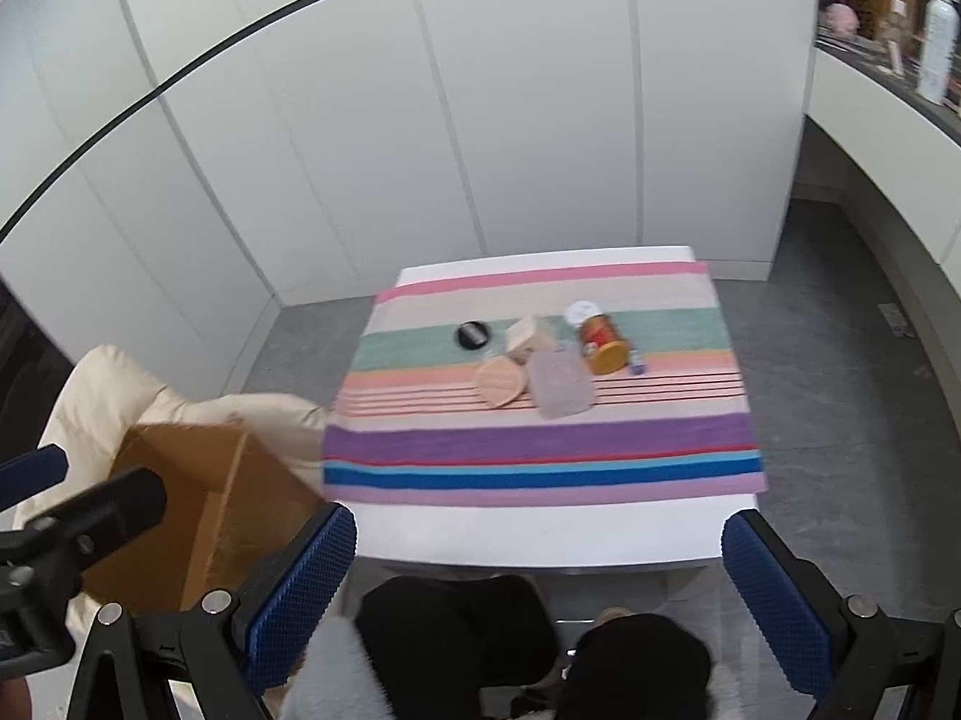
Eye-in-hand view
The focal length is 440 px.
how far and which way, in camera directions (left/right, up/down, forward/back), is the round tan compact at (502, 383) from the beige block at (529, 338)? 36 millimeters to the left, 60 millimeters down, 16 millimeters forward
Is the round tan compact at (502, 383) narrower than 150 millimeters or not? Yes
